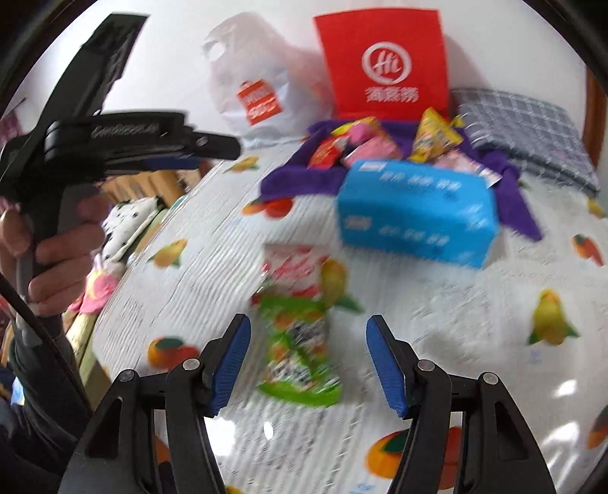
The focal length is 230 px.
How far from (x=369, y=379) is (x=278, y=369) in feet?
0.23

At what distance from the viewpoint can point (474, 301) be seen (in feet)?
0.56

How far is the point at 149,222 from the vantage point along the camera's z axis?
0.92 m

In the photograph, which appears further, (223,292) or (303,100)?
(303,100)

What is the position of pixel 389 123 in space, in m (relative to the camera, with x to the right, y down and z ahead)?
(0.154, -0.257, 0.374)

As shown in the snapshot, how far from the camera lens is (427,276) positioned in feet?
0.65

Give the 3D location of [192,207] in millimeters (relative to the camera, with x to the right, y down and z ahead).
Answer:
(-217, -96, 393)

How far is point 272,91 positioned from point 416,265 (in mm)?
418

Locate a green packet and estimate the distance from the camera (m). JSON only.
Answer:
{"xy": [300, 350], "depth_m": 0.142}

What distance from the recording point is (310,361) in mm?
139

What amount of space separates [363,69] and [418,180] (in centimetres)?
29.5

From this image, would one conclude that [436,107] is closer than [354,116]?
Yes

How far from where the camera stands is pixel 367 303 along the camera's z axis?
19.9 cm

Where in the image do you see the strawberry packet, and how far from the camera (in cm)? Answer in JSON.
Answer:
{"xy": [295, 270], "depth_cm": 21.9}

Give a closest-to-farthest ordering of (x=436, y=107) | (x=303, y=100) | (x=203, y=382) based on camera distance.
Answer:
(x=203, y=382) → (x=436, y=107) → (x=303, y=100)

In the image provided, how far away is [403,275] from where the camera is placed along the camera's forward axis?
20.8cm

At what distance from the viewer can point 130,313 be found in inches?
10.00

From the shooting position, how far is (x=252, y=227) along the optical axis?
305 millimetres

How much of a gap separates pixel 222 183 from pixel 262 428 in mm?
411
